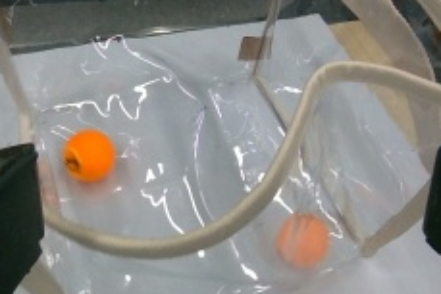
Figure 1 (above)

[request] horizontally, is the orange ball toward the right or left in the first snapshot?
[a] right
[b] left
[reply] [b]
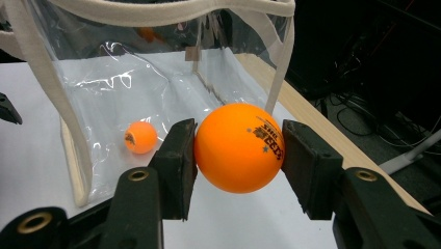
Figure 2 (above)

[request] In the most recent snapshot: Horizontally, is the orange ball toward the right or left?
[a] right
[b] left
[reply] [b]
